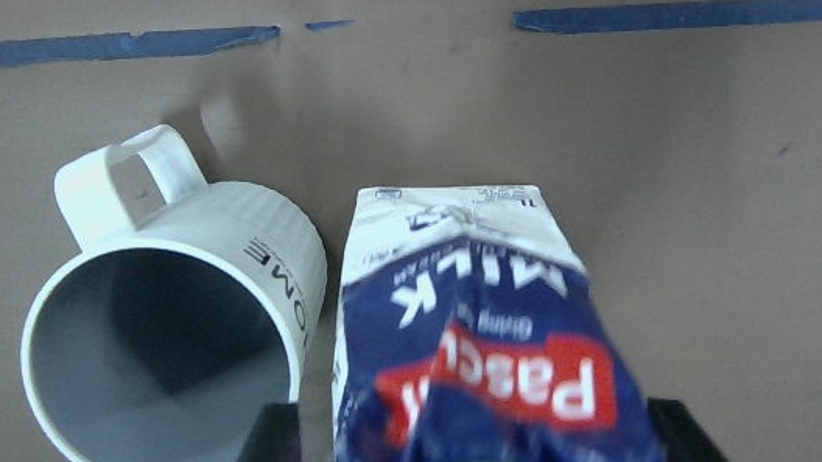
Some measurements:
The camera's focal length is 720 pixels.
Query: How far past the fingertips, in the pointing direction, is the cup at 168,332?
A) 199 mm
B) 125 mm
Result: B)
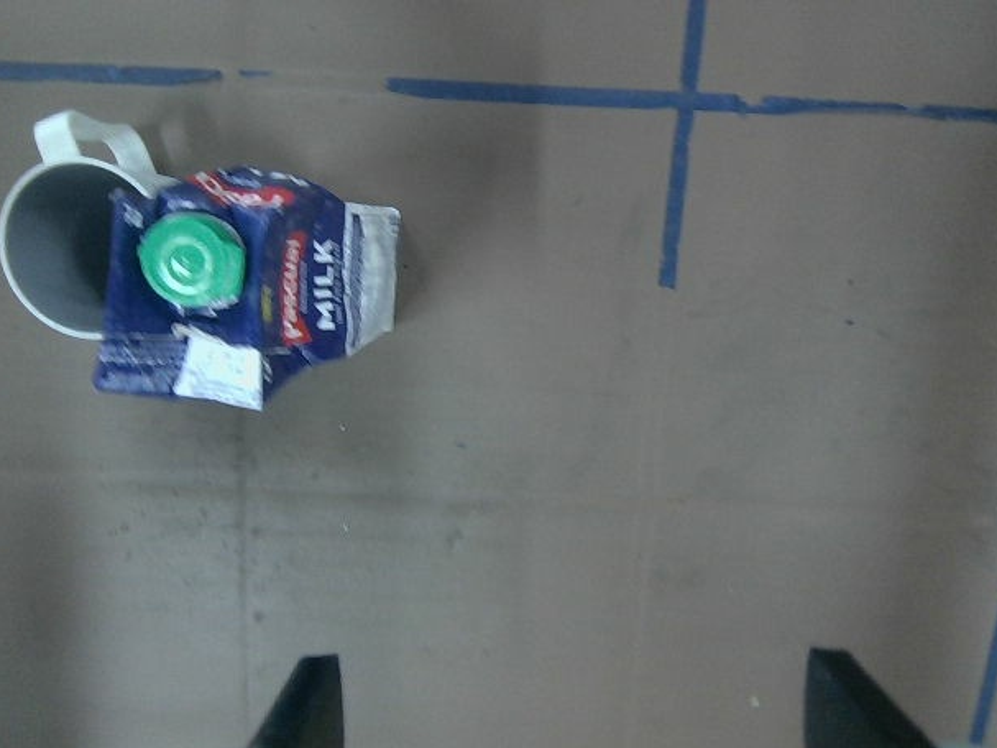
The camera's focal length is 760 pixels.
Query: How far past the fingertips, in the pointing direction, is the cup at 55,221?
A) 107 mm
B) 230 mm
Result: B)
